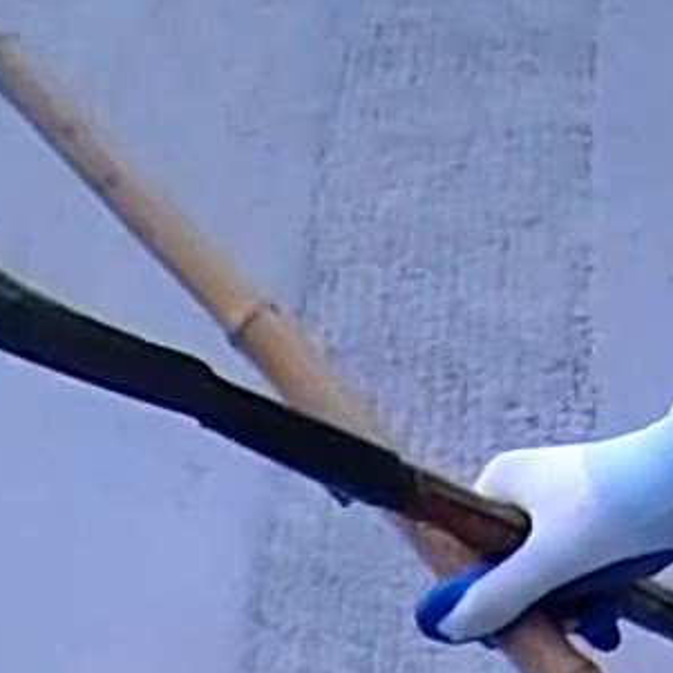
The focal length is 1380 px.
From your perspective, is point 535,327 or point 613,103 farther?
point 613,103

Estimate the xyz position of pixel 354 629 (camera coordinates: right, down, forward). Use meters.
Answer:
(0.020, 0.296, 1.408)

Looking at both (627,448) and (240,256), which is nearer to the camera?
(627,448)

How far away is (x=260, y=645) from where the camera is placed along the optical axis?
55.66 inches

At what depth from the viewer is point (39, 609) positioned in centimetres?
143.1

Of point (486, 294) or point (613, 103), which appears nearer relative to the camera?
point (486, 294)

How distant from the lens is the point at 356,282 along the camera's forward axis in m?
1.67

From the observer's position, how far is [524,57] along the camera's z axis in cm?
186.7

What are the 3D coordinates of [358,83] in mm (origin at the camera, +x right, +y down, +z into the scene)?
(31, -340, 1858)

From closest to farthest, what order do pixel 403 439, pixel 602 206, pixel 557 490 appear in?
pixel 557 490
pixel 403 439
pixel 602 206

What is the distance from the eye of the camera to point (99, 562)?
4.719 feet

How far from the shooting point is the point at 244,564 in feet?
4.72

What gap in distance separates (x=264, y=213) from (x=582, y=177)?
406mm

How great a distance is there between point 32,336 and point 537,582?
229 mm

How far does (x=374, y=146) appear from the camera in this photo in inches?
71.65

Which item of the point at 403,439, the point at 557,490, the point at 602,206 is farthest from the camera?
the point at 602,206

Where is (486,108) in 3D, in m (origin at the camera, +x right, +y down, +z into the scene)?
(0.200, -0.304, 1.823)

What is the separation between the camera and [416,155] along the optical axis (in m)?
1.81

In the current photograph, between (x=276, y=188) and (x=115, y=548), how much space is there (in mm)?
532

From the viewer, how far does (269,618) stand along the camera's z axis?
142.6 cm

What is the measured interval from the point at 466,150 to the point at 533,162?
92 mm

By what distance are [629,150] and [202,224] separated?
0.56 m

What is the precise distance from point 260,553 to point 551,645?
0.90 meters
